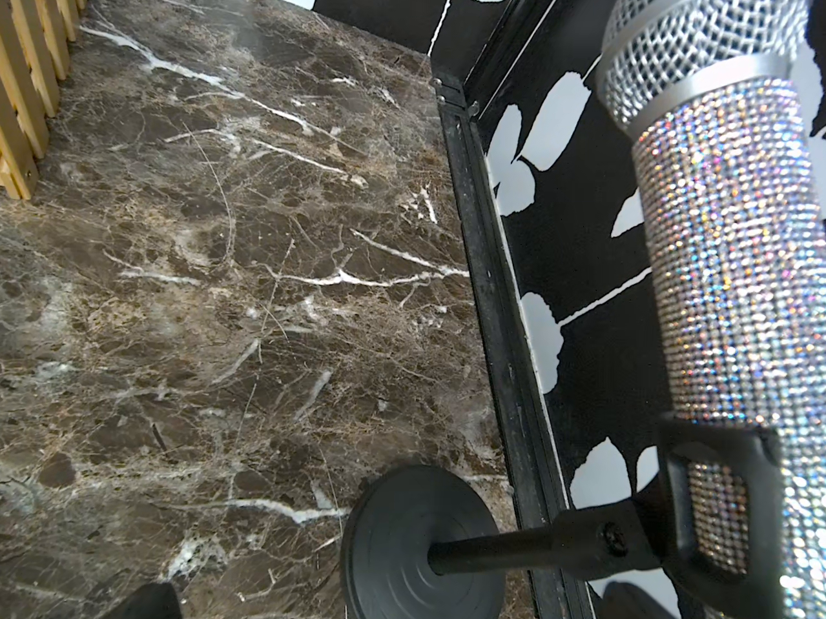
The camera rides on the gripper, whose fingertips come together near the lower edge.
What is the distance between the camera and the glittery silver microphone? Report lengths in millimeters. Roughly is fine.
Approximately 111 mm
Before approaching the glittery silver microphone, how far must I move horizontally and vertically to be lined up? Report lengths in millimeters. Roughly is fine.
82 mm to the right and 107 mm up
